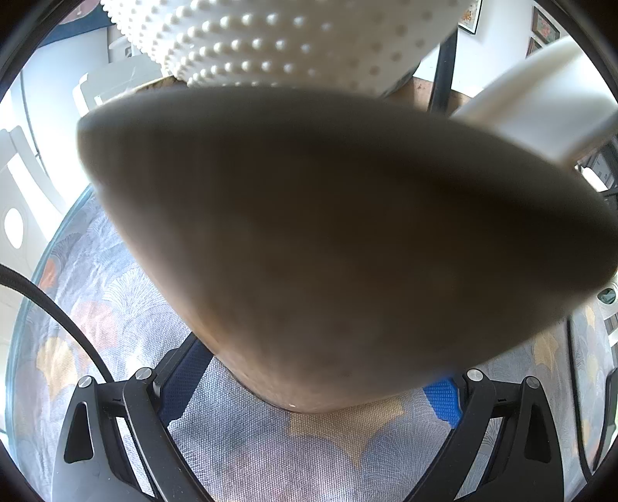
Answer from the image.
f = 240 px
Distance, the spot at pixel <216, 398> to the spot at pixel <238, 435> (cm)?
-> 2.0 cm.
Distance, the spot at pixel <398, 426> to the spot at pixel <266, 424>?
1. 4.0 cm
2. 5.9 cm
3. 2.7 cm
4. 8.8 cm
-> 2
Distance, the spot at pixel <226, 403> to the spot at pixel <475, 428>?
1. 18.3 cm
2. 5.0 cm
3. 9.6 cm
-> 3
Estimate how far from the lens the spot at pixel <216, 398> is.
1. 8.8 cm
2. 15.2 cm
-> 1
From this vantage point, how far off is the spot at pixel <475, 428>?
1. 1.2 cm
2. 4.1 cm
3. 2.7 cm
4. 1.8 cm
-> 2
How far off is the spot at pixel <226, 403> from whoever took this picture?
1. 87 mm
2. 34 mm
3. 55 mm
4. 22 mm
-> 1
